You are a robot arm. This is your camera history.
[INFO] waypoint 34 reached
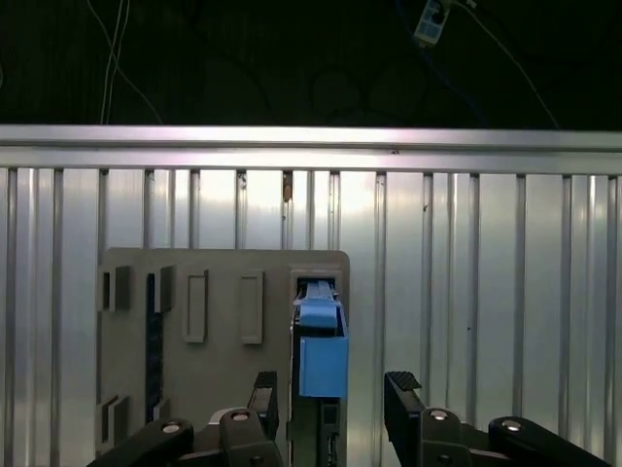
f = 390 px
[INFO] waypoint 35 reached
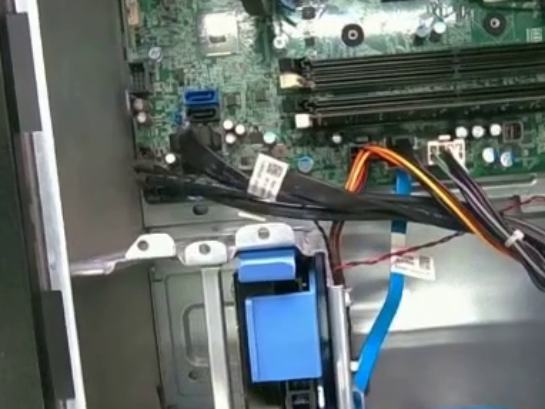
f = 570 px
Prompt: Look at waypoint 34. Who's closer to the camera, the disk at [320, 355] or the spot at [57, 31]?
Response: The disk at [320, 355].

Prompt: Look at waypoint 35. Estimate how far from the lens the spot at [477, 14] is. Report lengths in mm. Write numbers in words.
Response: Three hundred one millimetres.

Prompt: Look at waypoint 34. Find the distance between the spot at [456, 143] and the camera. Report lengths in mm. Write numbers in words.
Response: Three hundred twenty-seven millimetres.

